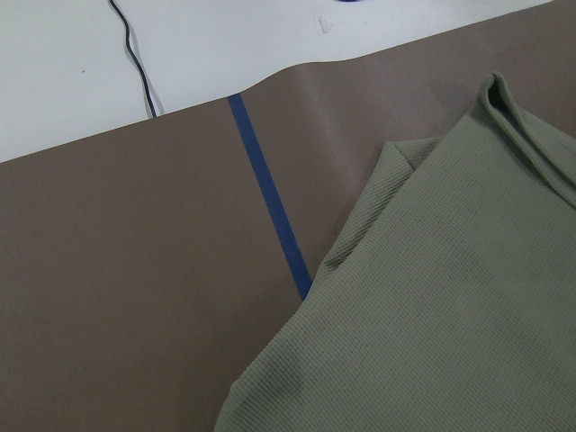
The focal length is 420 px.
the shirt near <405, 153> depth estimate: 29.5 centimetres.
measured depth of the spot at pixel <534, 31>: 33.5 centimetres.
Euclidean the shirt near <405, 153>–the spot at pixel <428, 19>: 27.5 centimetres.
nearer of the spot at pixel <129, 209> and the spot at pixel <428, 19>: The spot at pixel <129, 209>.
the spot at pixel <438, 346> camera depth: 24.4 centimetres.
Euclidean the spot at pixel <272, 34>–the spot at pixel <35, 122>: 27.2 centimetres.
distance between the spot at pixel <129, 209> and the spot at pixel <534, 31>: 34.1 centimetres.
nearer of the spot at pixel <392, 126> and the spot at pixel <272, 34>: The spot at pixel <392, 126>.
